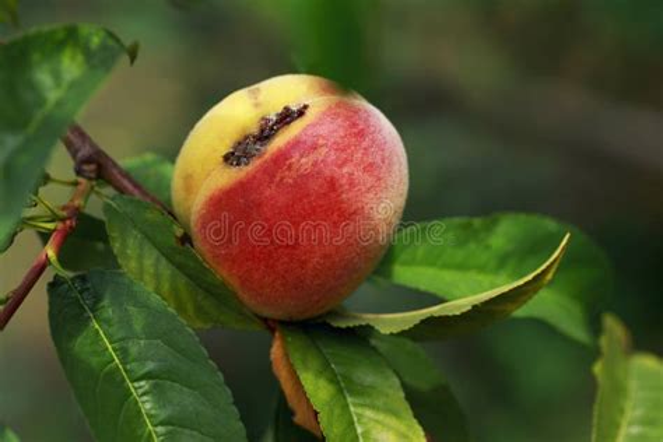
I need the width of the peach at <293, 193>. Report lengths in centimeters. 6.4 cm
